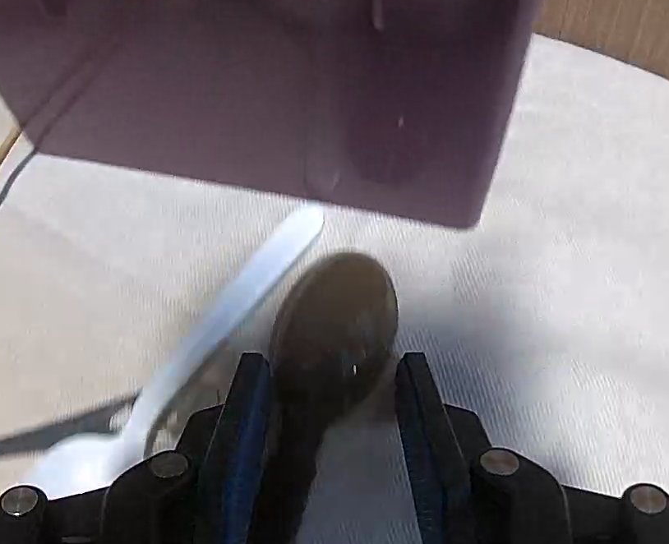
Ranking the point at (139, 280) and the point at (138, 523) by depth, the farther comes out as the point at (139, 280).
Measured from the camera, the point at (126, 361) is 0.14 meters away.
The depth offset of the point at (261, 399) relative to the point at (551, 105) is -0.08 meters.
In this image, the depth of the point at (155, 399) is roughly 0.13 meters.
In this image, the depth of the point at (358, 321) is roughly 0.14 meters.
